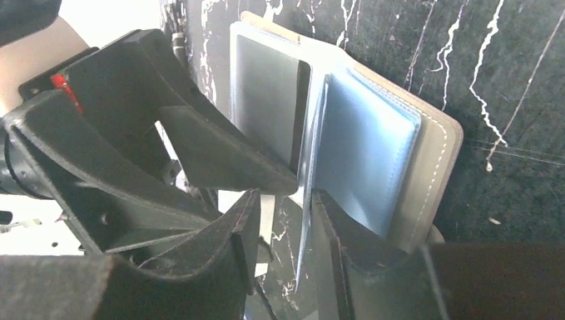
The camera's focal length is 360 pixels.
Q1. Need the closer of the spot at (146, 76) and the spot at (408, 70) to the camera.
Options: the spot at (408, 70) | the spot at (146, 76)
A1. the spot at (408, 70)

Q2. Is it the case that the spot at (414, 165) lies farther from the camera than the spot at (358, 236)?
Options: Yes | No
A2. Yes

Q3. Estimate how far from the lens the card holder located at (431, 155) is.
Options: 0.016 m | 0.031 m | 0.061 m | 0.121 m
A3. 0.121 m

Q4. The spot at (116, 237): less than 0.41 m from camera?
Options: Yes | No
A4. Yes

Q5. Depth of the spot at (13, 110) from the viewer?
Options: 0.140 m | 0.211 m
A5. 0.140 m

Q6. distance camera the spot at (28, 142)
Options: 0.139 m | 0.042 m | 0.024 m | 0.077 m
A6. 0.139 m

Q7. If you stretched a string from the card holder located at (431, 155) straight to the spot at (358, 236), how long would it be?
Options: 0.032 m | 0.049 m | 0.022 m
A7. 0.049 m

